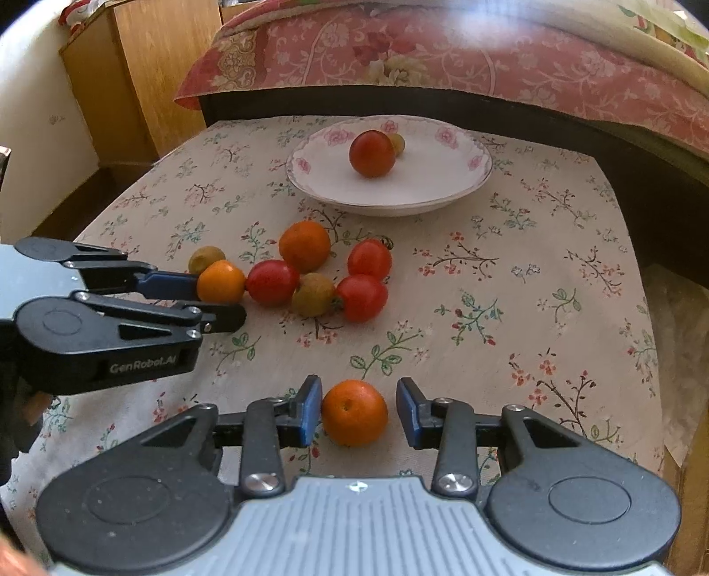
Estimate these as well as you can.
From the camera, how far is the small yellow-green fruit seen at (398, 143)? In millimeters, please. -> Approximately 296mm.
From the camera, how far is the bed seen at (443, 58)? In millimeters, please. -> Approximately 294mm.
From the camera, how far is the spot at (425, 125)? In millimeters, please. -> Approximately 312mm.
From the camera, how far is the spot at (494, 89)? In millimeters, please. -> Approximately 293mm.
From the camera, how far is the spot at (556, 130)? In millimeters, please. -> Approximately 294mm.
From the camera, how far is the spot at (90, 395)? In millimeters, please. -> Approximately 179mm.
